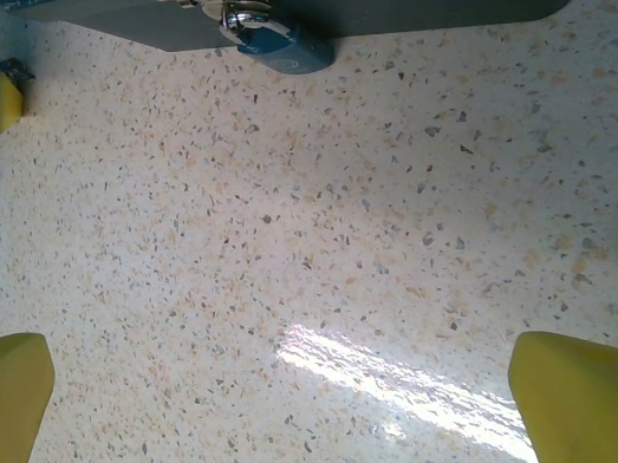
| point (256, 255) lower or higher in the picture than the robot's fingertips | higher |
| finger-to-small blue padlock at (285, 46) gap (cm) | 10 |
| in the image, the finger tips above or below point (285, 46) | below |
